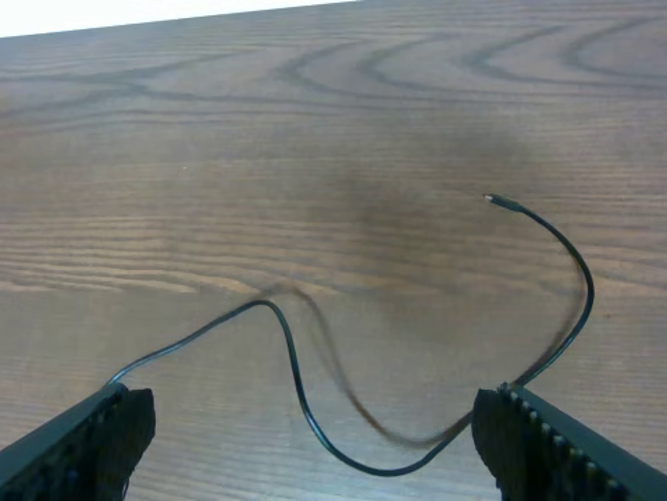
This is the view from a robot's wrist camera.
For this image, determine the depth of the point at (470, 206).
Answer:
0.414 m
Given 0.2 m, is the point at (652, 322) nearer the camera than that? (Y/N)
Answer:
N
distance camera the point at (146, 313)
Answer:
0.415 m
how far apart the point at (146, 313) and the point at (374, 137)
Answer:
0.278 m
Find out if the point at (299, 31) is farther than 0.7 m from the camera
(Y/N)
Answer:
N
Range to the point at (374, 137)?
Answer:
0.453 m
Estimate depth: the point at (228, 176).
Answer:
0.458 m
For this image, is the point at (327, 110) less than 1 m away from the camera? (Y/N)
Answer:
Y
